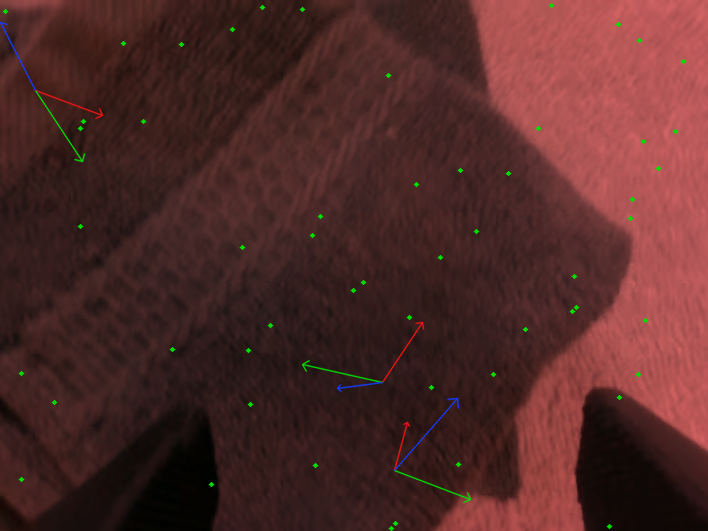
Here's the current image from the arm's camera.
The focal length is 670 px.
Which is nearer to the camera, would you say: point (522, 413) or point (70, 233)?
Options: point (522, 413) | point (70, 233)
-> point (70, 233)
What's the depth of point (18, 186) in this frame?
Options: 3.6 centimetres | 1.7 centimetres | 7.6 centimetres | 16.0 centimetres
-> 16.0 centimetres
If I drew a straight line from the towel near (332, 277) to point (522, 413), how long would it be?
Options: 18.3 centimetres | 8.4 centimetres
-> 8.4 centimetres
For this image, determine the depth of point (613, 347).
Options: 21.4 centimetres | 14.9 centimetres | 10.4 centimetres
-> 21.4 centimetres
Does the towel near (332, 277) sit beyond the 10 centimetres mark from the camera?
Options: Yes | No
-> Yes
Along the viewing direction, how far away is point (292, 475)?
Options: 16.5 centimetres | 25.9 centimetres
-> 16.5 centimetres
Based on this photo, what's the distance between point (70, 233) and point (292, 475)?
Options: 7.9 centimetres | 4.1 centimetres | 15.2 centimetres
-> 7.9 centimetres
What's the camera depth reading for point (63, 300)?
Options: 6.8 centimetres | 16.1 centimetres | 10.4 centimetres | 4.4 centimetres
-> 16.1 centimetres
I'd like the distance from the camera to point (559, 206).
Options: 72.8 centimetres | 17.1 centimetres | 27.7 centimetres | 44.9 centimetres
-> 17.1 centimetres
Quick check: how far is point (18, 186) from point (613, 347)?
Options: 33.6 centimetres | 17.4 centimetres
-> 17.4 centimetres
